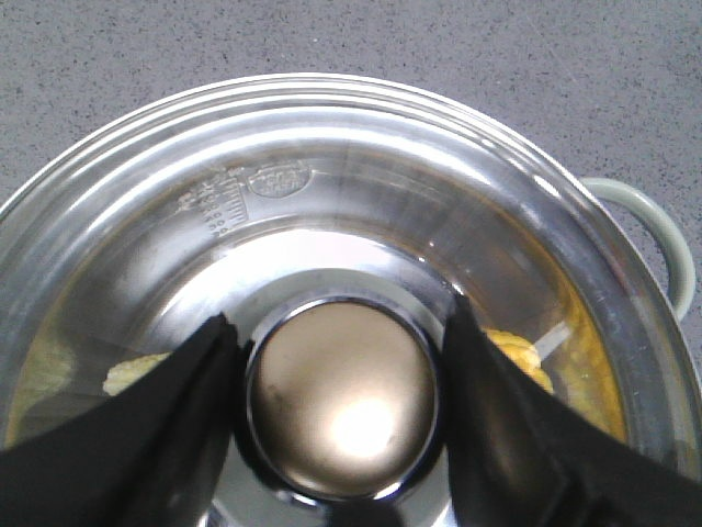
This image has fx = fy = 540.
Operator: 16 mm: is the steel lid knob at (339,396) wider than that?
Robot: Yes.
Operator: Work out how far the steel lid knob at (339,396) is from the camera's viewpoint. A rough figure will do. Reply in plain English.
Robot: I'd say 104 mm.
